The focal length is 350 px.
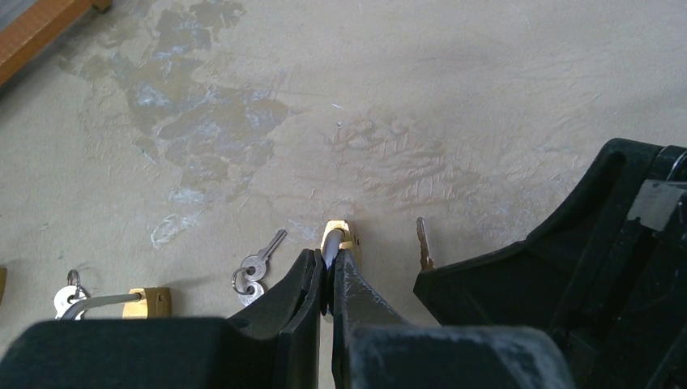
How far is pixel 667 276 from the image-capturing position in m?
0.073

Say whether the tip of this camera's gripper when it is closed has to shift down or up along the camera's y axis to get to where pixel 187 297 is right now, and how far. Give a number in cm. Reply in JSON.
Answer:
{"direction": "down", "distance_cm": 3.1}

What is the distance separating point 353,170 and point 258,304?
138 mm

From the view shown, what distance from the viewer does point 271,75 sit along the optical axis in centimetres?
23.0

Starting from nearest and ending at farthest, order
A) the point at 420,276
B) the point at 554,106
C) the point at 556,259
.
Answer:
1. the point at 556,259
2. the point at 420,276
3. the point at 554,106

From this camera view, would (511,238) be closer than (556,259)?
No

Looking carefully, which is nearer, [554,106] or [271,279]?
[271,279]

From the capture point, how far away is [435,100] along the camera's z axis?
0.228m

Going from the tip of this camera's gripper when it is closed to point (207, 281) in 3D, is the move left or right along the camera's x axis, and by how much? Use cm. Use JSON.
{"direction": "left", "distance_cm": 7.3}

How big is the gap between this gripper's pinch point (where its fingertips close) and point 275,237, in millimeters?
68

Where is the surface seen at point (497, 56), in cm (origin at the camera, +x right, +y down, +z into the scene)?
(10.1, -9.7, 23.7)

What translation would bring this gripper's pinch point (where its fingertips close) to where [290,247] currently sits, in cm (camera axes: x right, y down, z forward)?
(-2.6, 0.4, 5.7)

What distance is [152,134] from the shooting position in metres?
0.219

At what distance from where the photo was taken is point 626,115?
228mm

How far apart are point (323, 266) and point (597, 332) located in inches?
3.21

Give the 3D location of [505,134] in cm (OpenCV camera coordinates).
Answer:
(10.1, -4.1, 22.3)

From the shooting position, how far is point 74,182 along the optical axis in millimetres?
211

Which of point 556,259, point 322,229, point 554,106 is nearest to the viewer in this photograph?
point 556,259

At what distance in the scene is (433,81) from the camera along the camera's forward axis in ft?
0.758

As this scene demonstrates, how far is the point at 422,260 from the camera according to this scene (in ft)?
0.670

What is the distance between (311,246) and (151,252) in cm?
9.3

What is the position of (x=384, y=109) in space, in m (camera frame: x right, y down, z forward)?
(0.023, -0.057, 0.226)

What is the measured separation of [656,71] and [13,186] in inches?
16.66

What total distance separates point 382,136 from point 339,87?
0.044m

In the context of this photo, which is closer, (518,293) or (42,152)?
(518,293)

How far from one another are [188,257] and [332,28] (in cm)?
17.6

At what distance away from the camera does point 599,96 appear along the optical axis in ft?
0.758
